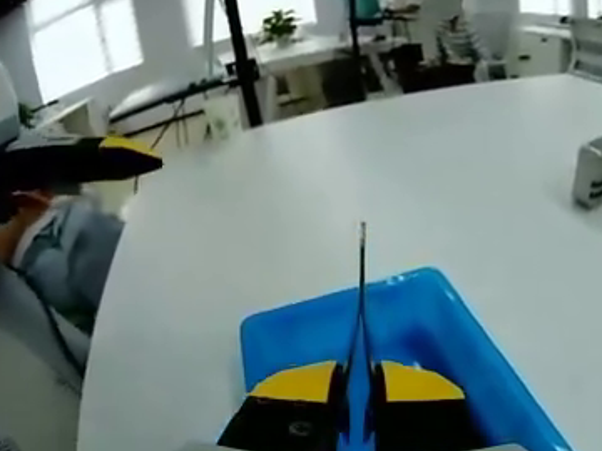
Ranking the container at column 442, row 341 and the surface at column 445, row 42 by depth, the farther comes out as the surface at column 445, row 42.
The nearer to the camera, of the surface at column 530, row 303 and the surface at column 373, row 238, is the surface at column 530, row 303.
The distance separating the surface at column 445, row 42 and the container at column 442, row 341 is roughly 213.7 centimetres.
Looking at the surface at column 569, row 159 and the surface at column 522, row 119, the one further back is the surface at column 522, row 119.
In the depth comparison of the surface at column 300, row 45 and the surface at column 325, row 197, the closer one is the surface at column 325, row 197.
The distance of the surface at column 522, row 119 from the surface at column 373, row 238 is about 41.2 centimetres.
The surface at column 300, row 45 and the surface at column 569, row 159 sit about 242.1 centimetres from each other.
